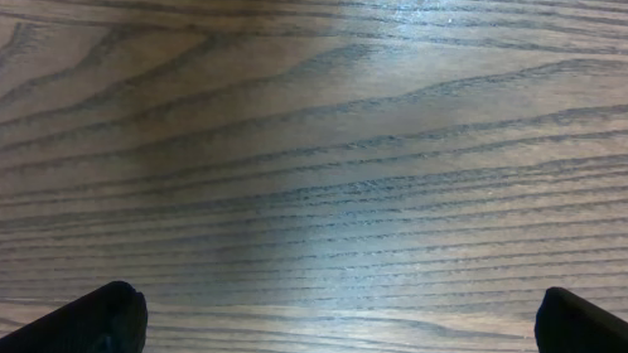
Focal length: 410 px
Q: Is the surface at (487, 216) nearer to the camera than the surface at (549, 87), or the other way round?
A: the surface at (549, 87)
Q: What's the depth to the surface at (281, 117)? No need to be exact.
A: 0.15 m
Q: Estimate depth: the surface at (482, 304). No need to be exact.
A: 0.19 m
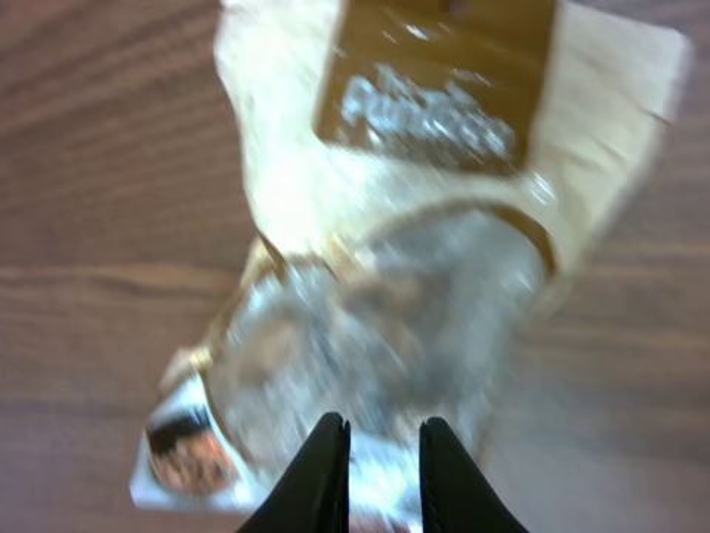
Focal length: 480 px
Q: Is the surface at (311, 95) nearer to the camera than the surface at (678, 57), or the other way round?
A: the surface at (678, 57)
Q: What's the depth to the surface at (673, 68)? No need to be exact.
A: 0.15 m
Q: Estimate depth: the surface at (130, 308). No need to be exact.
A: 0.24 m
